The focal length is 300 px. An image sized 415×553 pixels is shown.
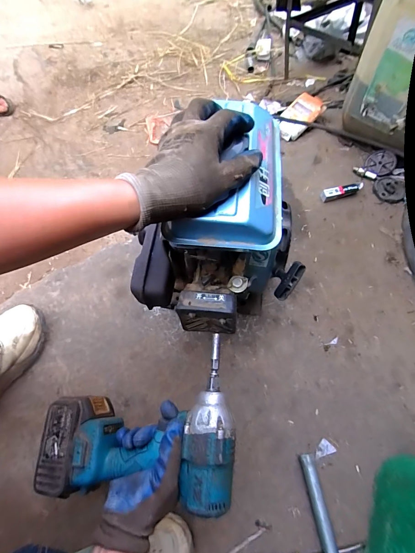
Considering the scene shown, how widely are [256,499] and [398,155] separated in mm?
812

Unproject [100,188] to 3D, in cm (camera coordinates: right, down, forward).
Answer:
(-9.1, -7.5, 25.3)

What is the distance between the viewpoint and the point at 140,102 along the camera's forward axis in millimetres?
1240

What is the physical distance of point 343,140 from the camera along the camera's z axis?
0.799 metres

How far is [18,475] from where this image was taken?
19.89 inches

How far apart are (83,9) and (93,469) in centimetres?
217.6

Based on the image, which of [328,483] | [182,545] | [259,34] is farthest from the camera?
[259,34]

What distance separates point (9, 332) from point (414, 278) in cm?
82.5

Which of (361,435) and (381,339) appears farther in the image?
(381,339)

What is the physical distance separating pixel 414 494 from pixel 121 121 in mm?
1336

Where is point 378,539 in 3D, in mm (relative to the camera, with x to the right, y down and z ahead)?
(248, 382, 428)

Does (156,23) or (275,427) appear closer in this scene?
(275,427)

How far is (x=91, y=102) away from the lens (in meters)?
1.274

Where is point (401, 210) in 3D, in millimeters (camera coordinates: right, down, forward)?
(461, -157, 703)

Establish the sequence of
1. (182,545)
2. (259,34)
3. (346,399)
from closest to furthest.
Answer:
1. (182,545)
2. (346,399)
3. (259,34)

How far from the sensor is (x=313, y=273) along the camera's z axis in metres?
0.651

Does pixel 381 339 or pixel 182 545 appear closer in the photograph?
pixel 182 545

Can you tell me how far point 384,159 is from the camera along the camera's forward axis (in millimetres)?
738

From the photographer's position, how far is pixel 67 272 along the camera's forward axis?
0.683 meters

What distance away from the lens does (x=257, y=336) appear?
59.4 cm

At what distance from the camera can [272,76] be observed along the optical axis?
121.8cm

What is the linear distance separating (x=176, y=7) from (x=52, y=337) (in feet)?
6.281

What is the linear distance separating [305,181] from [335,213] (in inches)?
4.60
